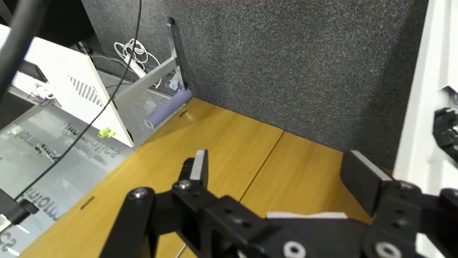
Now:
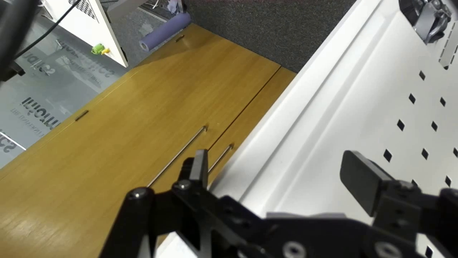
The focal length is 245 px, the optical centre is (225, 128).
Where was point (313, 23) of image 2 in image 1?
[311, 91]
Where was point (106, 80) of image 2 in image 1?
[112, 160]
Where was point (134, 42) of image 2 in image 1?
[138, 118]
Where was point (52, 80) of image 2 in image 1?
[58, 164]
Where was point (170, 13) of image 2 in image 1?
[172, 90]
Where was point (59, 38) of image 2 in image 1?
[66, 122]
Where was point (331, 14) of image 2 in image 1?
[326, 83]
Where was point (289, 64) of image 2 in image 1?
[292, 128]
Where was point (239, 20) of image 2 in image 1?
[238, 93]
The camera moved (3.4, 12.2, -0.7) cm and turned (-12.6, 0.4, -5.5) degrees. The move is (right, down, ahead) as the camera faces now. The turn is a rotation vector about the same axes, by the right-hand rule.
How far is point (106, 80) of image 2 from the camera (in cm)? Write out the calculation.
Match in image 1: (112, 160)
Lens distortion: small
Corrected for the turn = (112, 160) rotated by (12.6, -0.4, 5.5) degrees = (110, 95)
Parallax in y = 95 - 80 = 15 px
Pixels from centre = 95 - 128 = -33 px
Depth = (focal length · move down - pixels from centre · move ahead) / parallax = (245 · 12.2 - (-33) · (-0.7)) / 15 = (2989 - 23.1) / 15 = 2965.9 / 15 = 197.7 cm
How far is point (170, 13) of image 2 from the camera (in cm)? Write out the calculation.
Match in image 1: (172, 90)
Lens distortion: small
Corrected for the turn = (172, 90) rotated by (12.6, -0.4, 5.5) degrees = (174, 26)
Parallax in y = 26 - 13 = 13 px
Pixels from centre = 26 - 128 = -102 px
Depth = (focal length · move down - pixels from centre · move ahead) / parallax = (245 · 12.2 - (-102) · (-0.7)) / 13 = (2989 - 71.4) / 13 = 2917.6 / 13 = 224.4 cm
